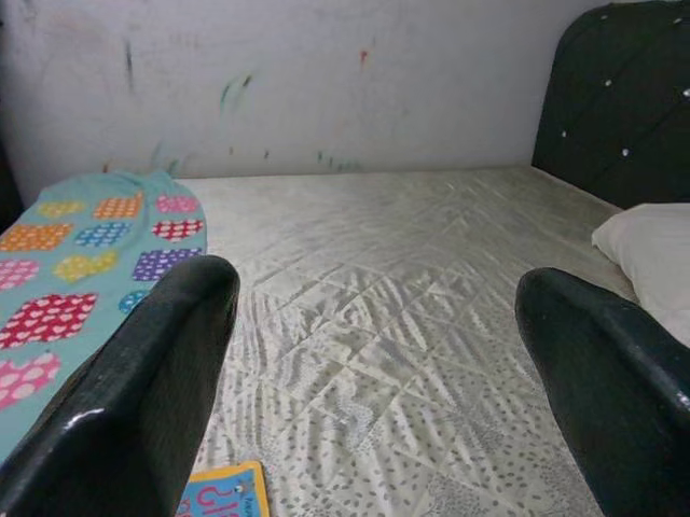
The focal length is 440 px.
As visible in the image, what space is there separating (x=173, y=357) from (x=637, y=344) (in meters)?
0.07

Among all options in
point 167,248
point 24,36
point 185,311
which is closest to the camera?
point 185,311

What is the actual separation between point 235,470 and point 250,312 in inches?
12.27

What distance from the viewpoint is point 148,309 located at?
0.07m

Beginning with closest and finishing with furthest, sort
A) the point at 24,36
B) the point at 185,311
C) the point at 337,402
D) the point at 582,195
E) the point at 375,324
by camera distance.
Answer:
the point at 185,311 → the point at 337,402 → the point at 375,324 → the point at 24,36 → the point at 582,195

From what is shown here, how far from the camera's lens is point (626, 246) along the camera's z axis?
3.028 feet

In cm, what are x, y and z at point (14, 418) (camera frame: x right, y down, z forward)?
(-41.9, 20.3, 54.7)

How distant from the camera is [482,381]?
0.63m

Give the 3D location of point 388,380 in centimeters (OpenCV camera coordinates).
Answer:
(5.4, 17.9, 63.0)

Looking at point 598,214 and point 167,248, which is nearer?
point 167,248

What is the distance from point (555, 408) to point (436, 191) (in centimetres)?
133.7

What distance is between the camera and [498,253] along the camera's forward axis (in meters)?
1.01

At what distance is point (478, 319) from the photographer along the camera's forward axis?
0.77 m

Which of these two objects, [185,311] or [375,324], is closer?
[185,311]

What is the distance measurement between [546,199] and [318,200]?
698 millimetres

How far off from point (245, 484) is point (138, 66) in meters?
1.23

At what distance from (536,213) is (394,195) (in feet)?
1.34

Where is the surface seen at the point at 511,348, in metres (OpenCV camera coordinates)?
(0.256, 0.148, 0.704)

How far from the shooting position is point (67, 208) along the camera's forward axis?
3.614 feet

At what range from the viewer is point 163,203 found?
1.17 meters

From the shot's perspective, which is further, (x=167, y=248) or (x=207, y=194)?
(x=207, y=194)

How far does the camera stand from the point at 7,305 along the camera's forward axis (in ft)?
2.48

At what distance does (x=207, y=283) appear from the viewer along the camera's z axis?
8.5 centimetres
